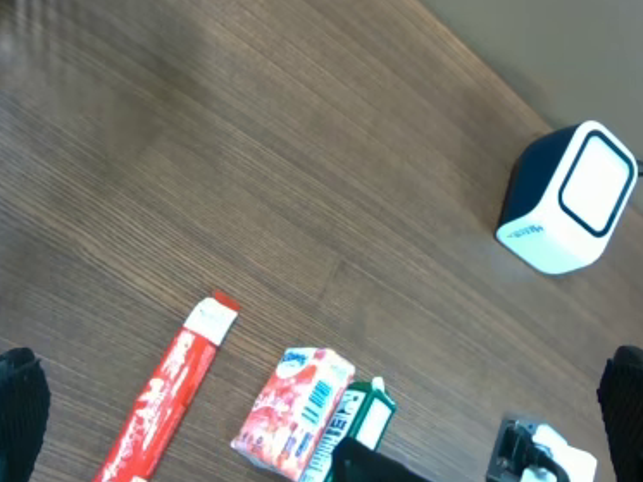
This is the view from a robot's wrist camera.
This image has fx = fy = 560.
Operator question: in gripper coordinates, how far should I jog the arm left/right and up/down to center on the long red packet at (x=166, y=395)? left: 9.5 centimetres; down: 18.7 centimetres
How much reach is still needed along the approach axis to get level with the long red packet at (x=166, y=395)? 16.9 centimetres
